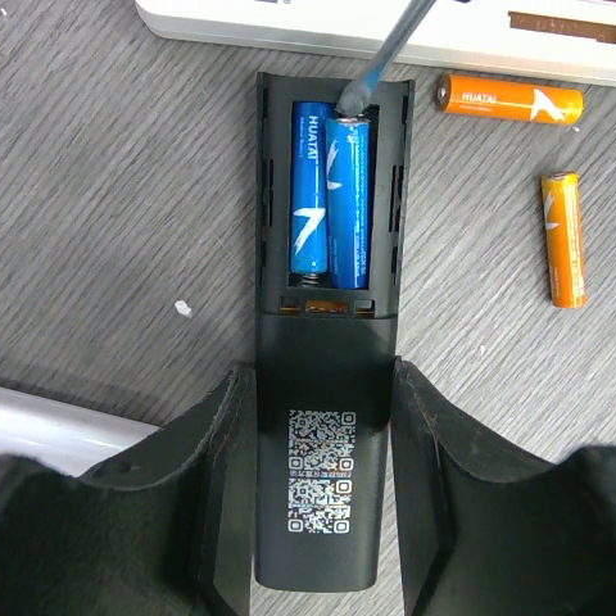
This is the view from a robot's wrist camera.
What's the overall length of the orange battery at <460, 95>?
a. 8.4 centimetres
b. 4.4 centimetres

b

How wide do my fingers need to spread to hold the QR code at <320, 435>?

1.8 centimetres.

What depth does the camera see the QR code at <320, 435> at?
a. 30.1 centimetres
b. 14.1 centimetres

b

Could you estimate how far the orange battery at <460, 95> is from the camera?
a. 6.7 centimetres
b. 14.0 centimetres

b

